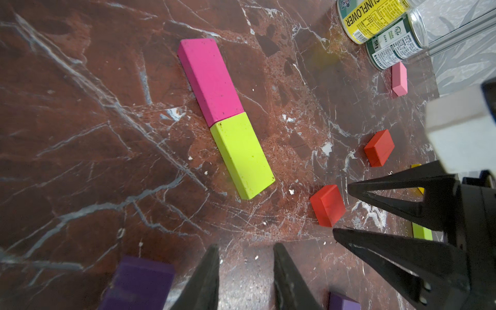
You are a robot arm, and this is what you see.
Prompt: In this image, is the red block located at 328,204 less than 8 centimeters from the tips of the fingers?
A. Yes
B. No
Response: B

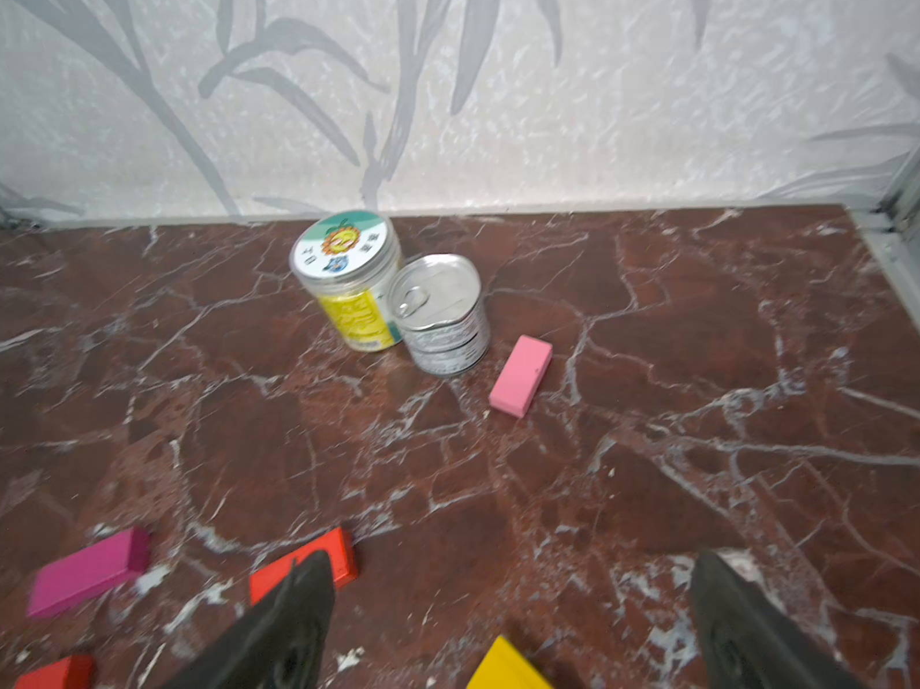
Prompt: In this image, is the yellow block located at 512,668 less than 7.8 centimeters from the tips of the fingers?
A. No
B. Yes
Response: A

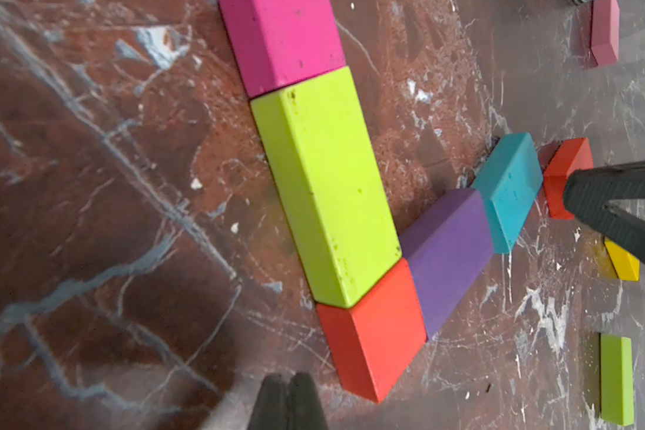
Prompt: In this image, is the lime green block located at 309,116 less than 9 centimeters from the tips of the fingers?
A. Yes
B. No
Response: A

